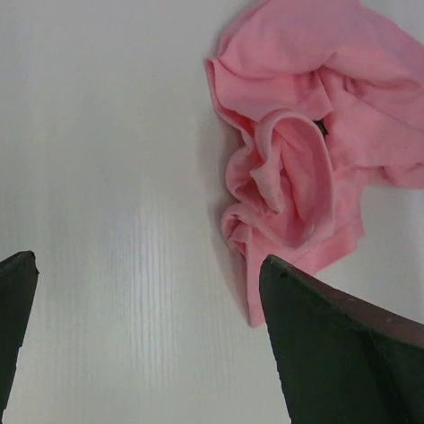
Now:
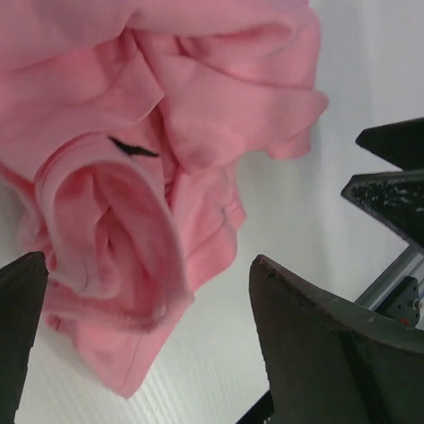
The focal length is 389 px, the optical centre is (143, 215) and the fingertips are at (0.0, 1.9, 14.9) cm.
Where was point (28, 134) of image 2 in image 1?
[253, 105]
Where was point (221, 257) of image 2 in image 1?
[345, 245]
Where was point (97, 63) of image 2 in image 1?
[294, 88]
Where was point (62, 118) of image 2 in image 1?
[273, 103]
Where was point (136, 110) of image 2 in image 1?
[314, 115]
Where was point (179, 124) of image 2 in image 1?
[338, 131]
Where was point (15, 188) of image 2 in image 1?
[241, 129]
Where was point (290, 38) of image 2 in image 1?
[419, 91]
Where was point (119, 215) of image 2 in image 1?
[289, 173]
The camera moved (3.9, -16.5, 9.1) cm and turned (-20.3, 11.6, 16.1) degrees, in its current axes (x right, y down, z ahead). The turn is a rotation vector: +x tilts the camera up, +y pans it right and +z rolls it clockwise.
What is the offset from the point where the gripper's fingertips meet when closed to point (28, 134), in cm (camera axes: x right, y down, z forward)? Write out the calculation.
Same point in image 1: (253, 105)
Lens distortion: small
With the camera's turn undone = (253, 105) rotated by (20.3, -11.6, -16.1) degrees = (123, -82)
Parallax in y = -82 - 134 = -216 px
Pixels from centre = -82 - 215 = -297 px
Depth = (focal length · move down - pixels from centre · move ahead) / parallax = (389 · (-16.5) - (-297) · 9.1) / (-216) = (-6418.5 - (-2702.7)) / (-216) = -3715.8 / (-216) = 17.2 cm
Right of the camera = (x - centre x) · depth / focal length = (28 - 143) · 17.2 / 389 = -5.1 cm
Down from the camera = (y - centre y) · depth / focal length = (134 - 215) · 17.2 / 389 = -3.6 cm
From the fingertips = (right, down, depth) - fingertips = (-5.1, -3.6, 17.2) - (0.0, 1.9, 14.9) = (-5.1, -5.5, 2.3) cm
Would the fingertips close on that exact spot? no
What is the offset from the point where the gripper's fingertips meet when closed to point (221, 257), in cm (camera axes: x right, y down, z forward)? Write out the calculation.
Same point in image 1: (345, 245)
Lens distortion: small
With the camera's turn undone = (345, 245) rotated by (20.3, -11.6, -16.1) degrees = (243, 62)
Parallax in y = 62 - 257 = -195 px
Pixels from centre = 62 - 215 = -153 px
Depth = (focal length · move down - pixels from centre · move ahead) / parallax = (389 · (-16.5) - (-153) · 9.1) / (-195) = (-6418.5 - (-1392.3)) / (-195) = -5026.2 / (-195) = 25.8 cm
Right of the camera = (x - centre x) · depth / focal length = (221 - 143) · 25.8 / 389 = 5.2 cm
Down from the camera = (y - centre y) · depth / focal length = (257 - 215) · 25.8 / 389 = 2.8 cm
From the fingertips = (right, down, depth) - fingertips = (5.2, 2.8, 25.8) - (0.0, 1.9, 14.9) = (5.2, 0.9, 10.9) cm
Would the fingertips close on that exact spot? no
